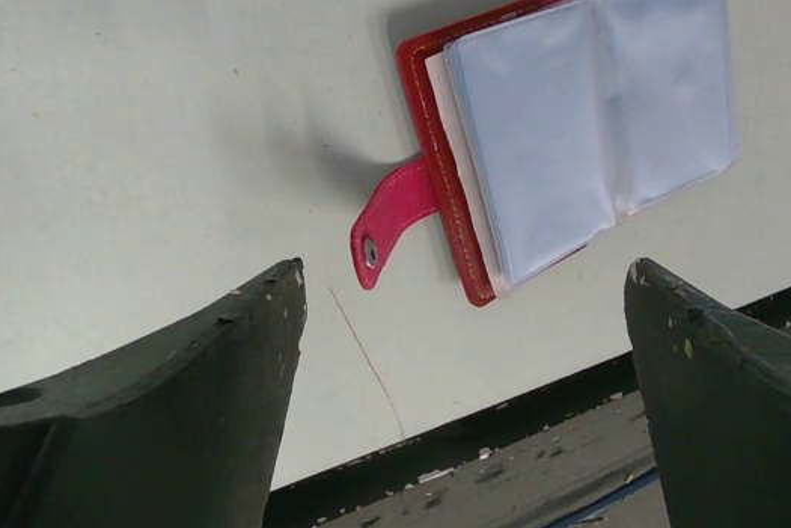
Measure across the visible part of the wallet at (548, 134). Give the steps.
True span ≈ 9.8 cm
Edge pixels: (502, 7), (587, 242)
Span in pixels = √((587 − 502)² + (242 − 7)²) = 250 px
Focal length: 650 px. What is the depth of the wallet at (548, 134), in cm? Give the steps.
Depth = focal length × true span / span in pixels = 650 × 9.8 / 250 = 25.5 cm
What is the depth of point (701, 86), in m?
0.28
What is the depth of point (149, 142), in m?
0.18
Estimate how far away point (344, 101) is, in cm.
21.1
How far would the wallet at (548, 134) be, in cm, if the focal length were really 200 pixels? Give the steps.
Depth = focal length × true span / span in pixels = 200 × 9.8 / 250 = 7.8 cm
